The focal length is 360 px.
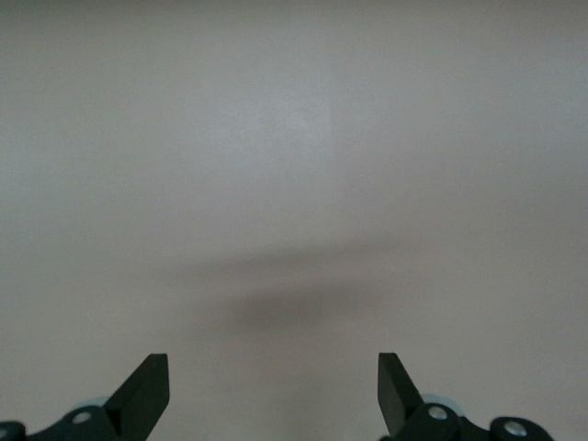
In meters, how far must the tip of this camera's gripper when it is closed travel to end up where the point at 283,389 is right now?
0.497

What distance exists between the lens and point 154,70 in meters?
0.533

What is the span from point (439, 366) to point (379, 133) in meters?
0.410

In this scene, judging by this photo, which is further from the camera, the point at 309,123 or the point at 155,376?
the point at 309,123

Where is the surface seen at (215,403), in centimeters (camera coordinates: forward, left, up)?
(60.8, 14.0, -30.8)

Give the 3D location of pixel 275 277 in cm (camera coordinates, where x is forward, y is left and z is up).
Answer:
(58.2, 3.5, -8.6)

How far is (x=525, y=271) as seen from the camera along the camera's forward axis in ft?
1.961

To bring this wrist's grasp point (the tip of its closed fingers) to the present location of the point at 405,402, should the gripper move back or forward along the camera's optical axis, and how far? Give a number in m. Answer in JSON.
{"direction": "back", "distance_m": 0.051}

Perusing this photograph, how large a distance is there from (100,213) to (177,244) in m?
0.129

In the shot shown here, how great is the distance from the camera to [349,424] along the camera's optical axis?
2.043 feet

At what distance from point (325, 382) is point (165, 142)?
1.559 feet

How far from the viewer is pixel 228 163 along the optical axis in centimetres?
55.5

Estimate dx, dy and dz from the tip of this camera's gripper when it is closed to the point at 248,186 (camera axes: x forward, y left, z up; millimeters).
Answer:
(397, 66, 121)

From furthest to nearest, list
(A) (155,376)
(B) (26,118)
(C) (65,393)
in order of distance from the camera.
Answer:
(C) (65,393)
(B) (26,118)
(A) (155,376)

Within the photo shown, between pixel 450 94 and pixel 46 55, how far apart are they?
615 mm

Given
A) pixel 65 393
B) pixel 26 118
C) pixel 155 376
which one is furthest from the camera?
pixel 65 393

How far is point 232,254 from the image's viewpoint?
0.575m

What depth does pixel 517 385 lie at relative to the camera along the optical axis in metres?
0.625

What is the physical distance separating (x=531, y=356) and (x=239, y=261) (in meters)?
0.534

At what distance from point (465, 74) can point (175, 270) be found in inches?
21.76

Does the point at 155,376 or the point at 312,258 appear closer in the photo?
the point at 155,376

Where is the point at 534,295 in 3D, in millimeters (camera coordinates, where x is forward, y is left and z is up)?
(604, -406, -121)

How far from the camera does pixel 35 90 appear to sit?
1.738ft

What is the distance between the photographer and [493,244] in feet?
1.934

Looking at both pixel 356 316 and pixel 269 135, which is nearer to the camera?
pixel 269 135

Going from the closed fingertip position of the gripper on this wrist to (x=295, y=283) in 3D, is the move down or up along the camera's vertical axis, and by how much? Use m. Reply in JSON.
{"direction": "down", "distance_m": 0.034}

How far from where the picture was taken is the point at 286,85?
0.543m
